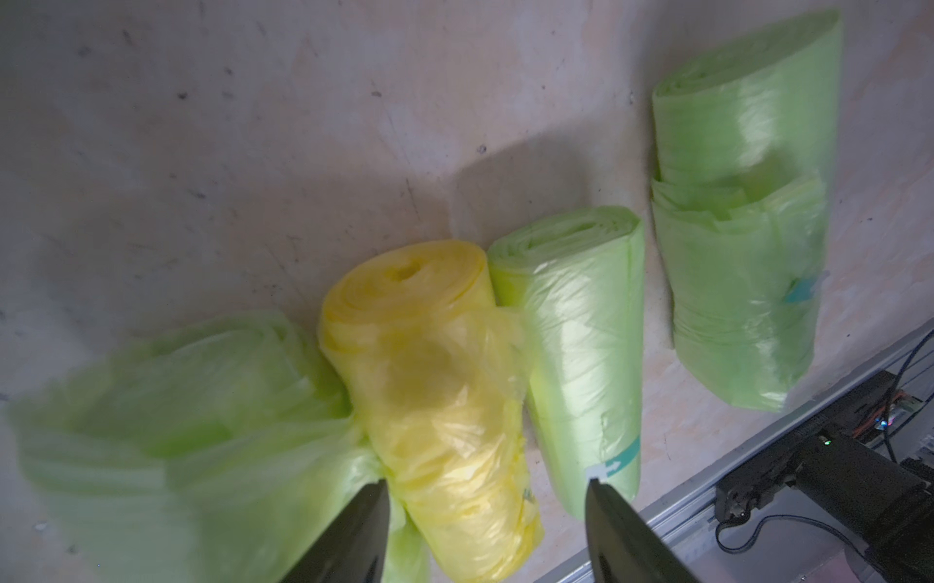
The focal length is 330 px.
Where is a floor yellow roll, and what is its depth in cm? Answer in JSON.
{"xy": [440, 393], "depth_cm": 9.0}
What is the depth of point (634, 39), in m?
0.110
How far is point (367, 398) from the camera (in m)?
0.090
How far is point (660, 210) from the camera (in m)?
0.133
